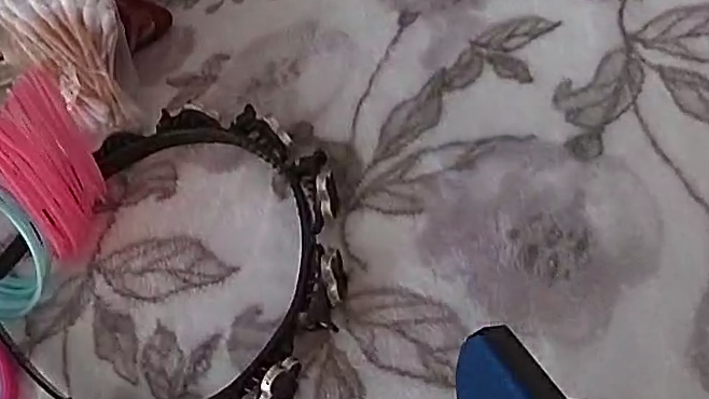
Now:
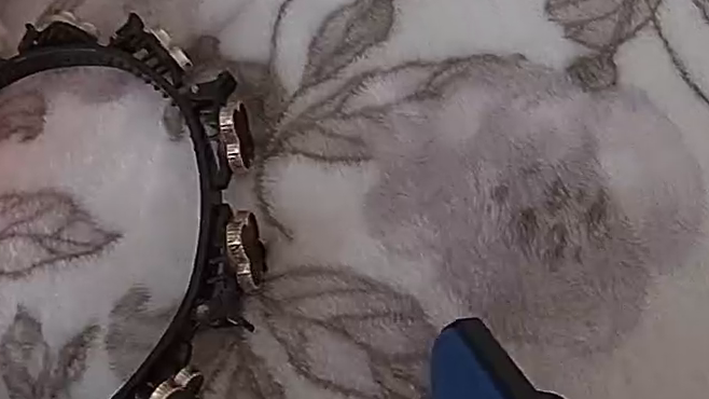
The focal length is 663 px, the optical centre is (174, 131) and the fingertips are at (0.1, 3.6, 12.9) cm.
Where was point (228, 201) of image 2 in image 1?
[321, 242]
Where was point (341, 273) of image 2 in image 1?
[400, 292]
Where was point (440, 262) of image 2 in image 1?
[469, 282]
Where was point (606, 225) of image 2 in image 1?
[588, 255]
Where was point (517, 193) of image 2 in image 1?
[526, 234]
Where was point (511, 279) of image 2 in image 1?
[519, 293]
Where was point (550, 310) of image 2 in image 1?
[546, 314]
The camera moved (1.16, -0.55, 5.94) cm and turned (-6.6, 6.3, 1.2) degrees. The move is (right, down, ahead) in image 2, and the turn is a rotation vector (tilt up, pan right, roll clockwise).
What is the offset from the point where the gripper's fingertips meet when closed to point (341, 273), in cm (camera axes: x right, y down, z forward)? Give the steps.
Same point in image 1: (400, 292)
Lens distortion: too large to triangulate
Estimated depth ≈ 13.2 cm
Right of the camera ≈ 3.5 cm
Down from the camera ≈ 2.9 cm
From the fingertips = (right, down, depth) - fingertips = (3.5, 2.9, 13.2) - (0.1, 3.6, 12.9) = (3.4, -0.7, 0.3) cm
Between the fingers? maybe
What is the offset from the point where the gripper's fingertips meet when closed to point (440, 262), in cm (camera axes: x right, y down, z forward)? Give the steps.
Same point in image 1: (469, 282)
Lens distortion: too large to triangulate
Estimated depth ≈ 12.4 cm
Right of the camera ≈ 5.4 cm
Down from the camera ≈ 2.6 cm
From the fingertips = (right, down, depth) - fingertips = (5.4, 2.6, 12.4) - (0.1, 3.6, 12.9) = (5.3, -1.0, -0.5) cm
Between the fingers? no
